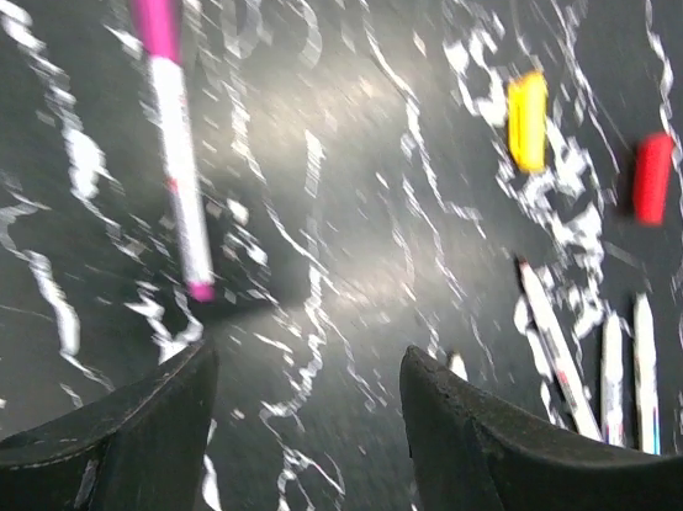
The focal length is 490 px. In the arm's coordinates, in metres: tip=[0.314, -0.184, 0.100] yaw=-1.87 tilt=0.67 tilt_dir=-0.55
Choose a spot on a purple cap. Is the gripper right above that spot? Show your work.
Purple cap: pixel (157, 19)
Spot straight below the gripper: (274, 289)
Offset right in the image ≈ -0.046 m
Offset up in the image ≈ 0.114 m
Image right, in the arm's axes = (cos(yaw), sin(yaw)) = (cos(-1.87), sin(-1.87)) = (-0.295, -0.956)
Image up, in the arm's axes = (-sin(yaw), cos(yaw)) = (0.956, -0.295)
Move = offset right × image right + offset up × image up = -0.046 × (-0.295, -0.956) + 0.114 × (0.956, -0.295) = (0.123, 0.010) m
Target = tip + move = (0.314, -0.184) + (0.123, 0.010) = (0.437, -0.174) m
Distance to move = √(0.123² + 0.010²) = 0.123 m
Lined up (within 0.02 m)? 0.123 ≥ 0.02, so no
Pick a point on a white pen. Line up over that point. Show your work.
White pen: pixel (549, 329)
Spot straight below the gripper: (274, 289)
Offset right in the image ≈ 0.144 m
Offset up in the image ≈ -0.026 m
Image right, in the arm's axes = (cos(yaw), sin(yaw)) = (cos(-1.87), sin(-1.87)) = (-0.295, -0.956)
Image up, in the arm's axes = (-sin(yaw), cos(yaw)) = (0.956, -0.295)
Move = offset right × image right + offset up × image up = 0.144 × (-0.295, -0.956) + (-0.026) × (0.956, -0.295) = (-0.067, -0.130) m
Target = tip + move = (0.314, -0.184) + (-0.067, -0.130) = (0.247, -0.314) m
Distance to move = √((-0.067)² + (-0.130)²) = 0.146 m
Lined up to begin with (within 0.02 m)? 0.146 ≥ 0.02, so no
